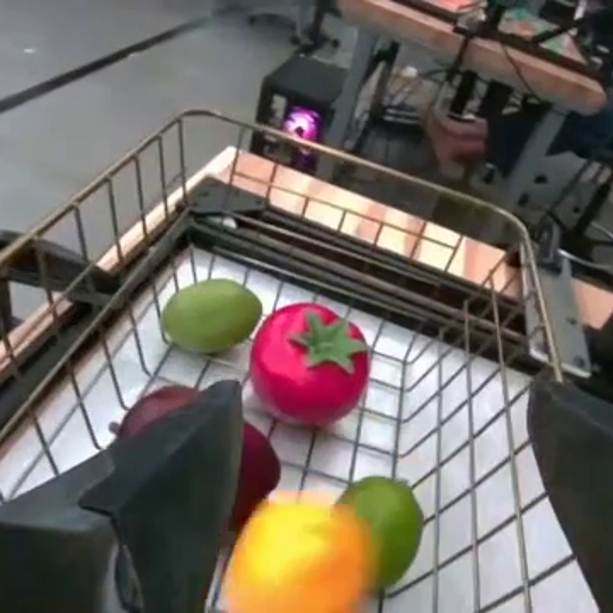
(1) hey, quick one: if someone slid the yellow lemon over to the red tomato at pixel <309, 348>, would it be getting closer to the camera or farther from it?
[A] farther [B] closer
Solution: [A] farther
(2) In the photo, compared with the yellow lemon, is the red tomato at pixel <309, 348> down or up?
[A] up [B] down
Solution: [A] up
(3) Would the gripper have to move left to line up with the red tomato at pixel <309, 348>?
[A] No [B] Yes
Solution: [B] Yes
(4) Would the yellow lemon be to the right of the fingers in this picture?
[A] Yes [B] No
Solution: [B] No
